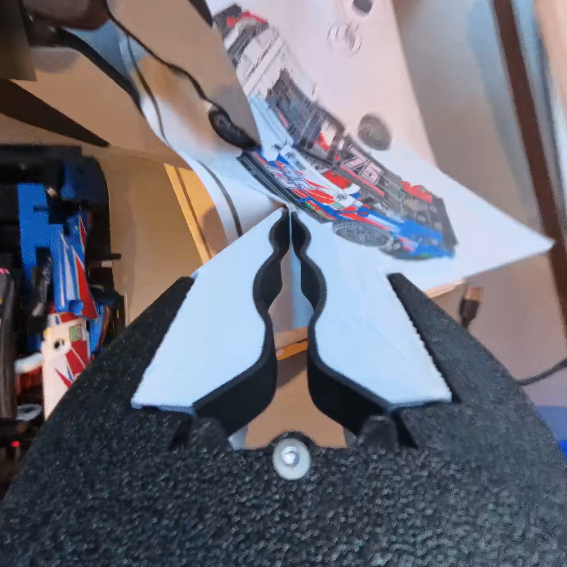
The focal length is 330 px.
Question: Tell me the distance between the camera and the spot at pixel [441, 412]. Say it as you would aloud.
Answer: six centimetres

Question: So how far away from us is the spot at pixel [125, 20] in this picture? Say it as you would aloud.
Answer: twelve centimetres

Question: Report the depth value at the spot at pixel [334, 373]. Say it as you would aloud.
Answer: seven centimetres

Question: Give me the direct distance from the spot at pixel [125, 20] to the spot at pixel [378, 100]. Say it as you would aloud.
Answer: nineteen centimetres

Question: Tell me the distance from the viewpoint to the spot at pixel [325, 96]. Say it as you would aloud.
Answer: twenty-three centimetres

